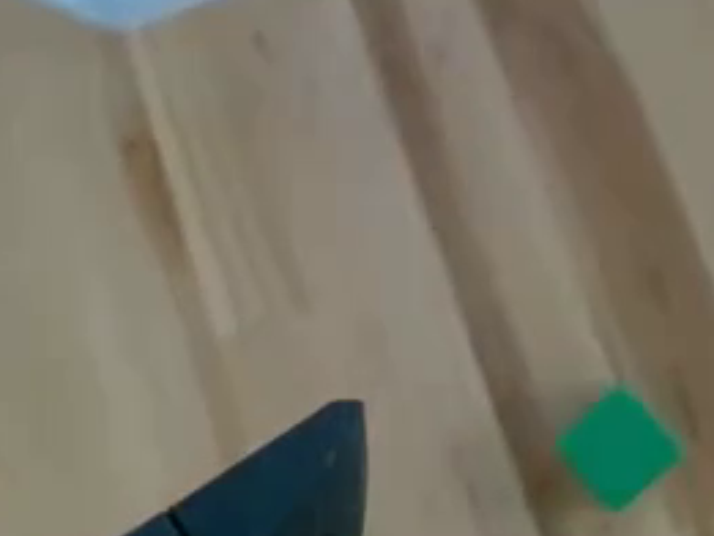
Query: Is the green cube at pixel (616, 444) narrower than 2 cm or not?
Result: No
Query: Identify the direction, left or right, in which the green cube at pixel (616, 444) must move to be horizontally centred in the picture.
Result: Left
